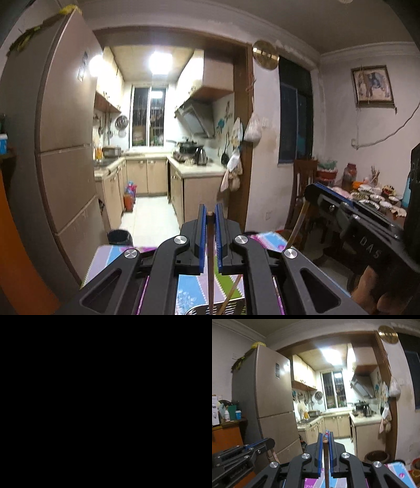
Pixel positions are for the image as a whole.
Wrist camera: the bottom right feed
- What depth does the camera see the spot at (337, 368) at in m?
- 3.40 m
- How far away does the tall fridge seen at (271, 404) sit from the point where this was shot in m?
- 0.91 m
- What's the camera depth reading for the spot at (405, 454) in m?
- 0.95 m
